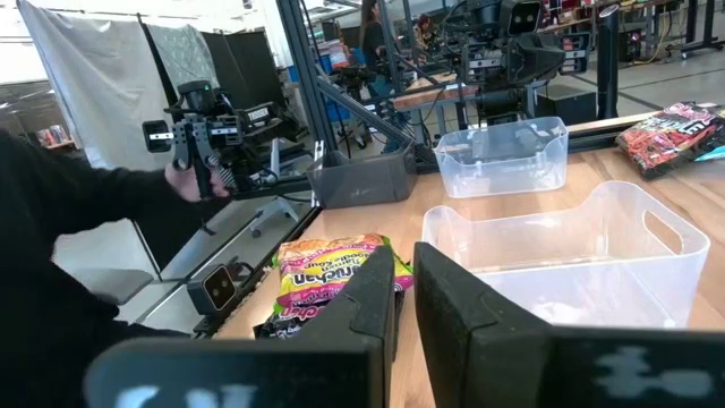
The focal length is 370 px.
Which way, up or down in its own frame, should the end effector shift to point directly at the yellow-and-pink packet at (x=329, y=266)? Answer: down
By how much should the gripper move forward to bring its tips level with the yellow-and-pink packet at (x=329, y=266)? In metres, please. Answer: 0.219
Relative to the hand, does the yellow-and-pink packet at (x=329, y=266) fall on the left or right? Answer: left
